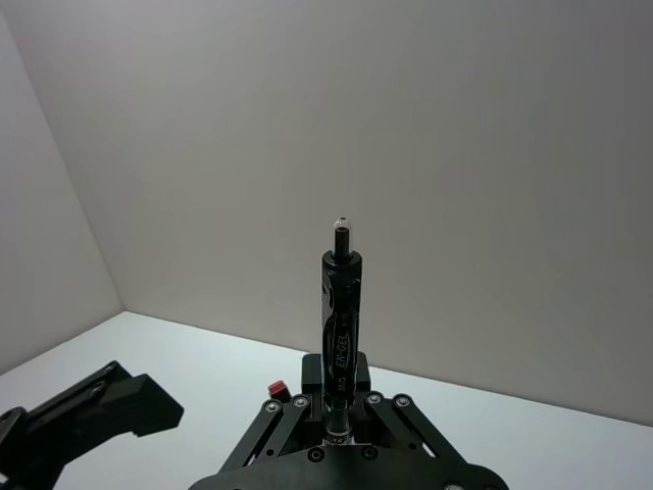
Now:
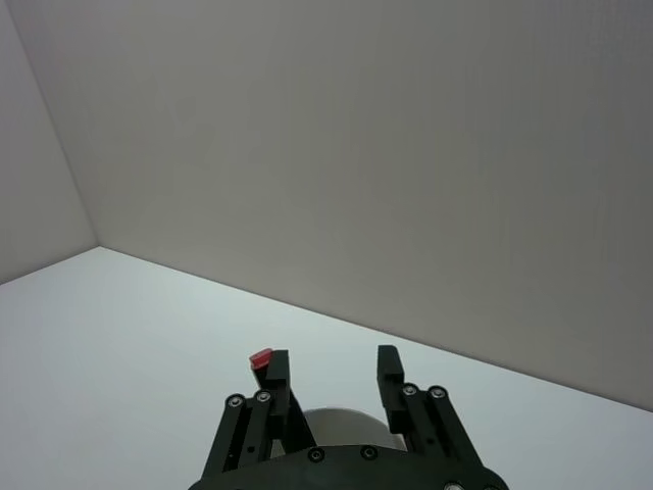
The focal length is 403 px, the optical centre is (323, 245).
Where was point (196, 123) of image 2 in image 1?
[203, 204]
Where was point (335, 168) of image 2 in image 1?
[317, 235]
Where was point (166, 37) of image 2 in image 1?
[176, 141]
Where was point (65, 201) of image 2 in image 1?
[93, 274]
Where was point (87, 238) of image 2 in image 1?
[112, 304]
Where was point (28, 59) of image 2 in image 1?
[60, 160]
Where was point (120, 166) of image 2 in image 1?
[141, 241]
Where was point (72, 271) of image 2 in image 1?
[102, 335]
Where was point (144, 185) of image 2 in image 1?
[161, 256]
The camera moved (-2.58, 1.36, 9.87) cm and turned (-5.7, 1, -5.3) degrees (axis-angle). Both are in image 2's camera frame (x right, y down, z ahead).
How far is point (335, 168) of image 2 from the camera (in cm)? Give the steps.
Same point in image 1: (317, 235)
Lens distortion: small
With the camera's turn undone = (317, 235) rotated by (5.7, -1, 5.3) degrees = (313, 194)
Parallax in y = 194 - 168 = 26 px
Pixels from centre = 194 - 245 = -51 px
Depth = (focal length · move down - pixels from centre · move ahead) / parallax = (403 · 1.36 - (-51) · 9.87) / 26 = (548.08 - (-503.37)) / 26 = 1051.45 / 26 = 40.4 cm
